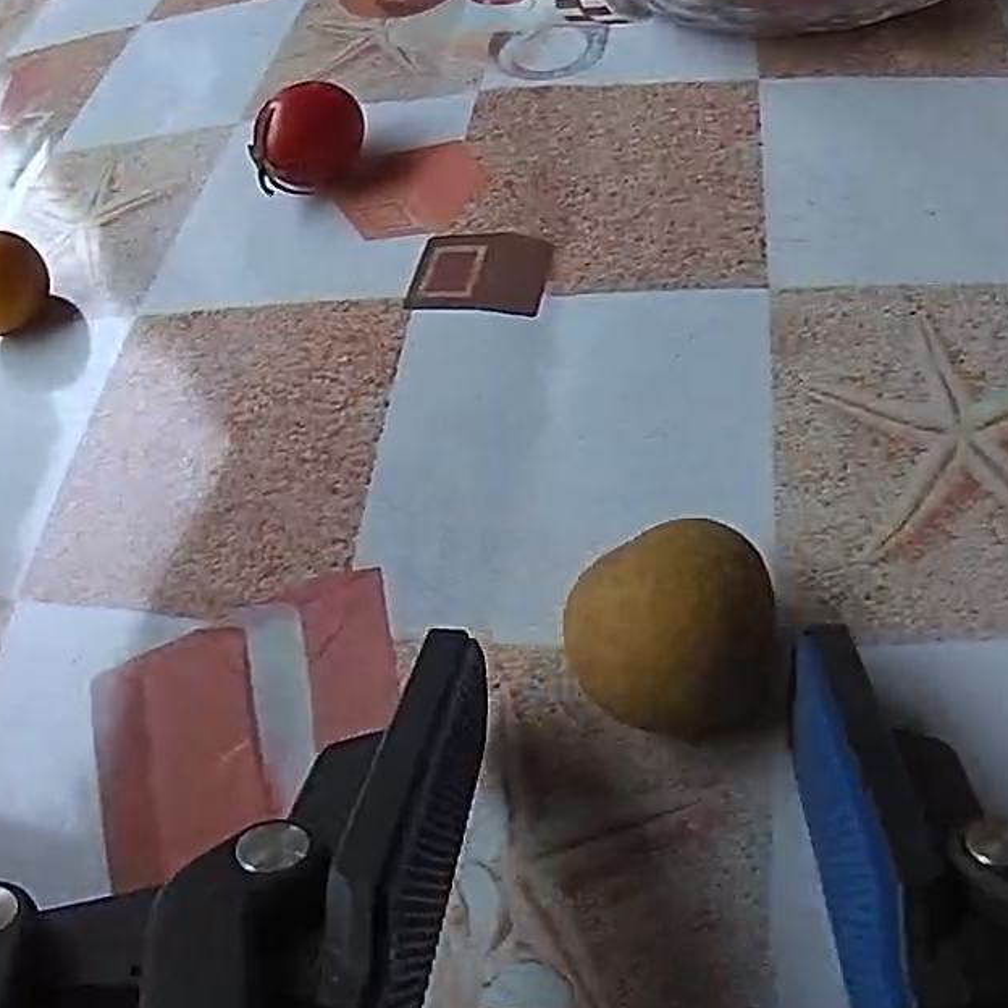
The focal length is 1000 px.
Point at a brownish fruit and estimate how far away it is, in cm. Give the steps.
Position in the image: (669, 624)
Edges: (563, 646), (779, 618)
Apparent size = √((779 - 563)² + (646 - 618)²) = 218 px
True size ≈ 2.7 cm
Distance from the camera = focal length · true size / apparent size = 1000 · 2.7 / 218 = 12.4 cm
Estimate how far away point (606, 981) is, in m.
0.108
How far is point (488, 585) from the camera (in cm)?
14.4
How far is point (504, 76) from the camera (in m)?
0.223
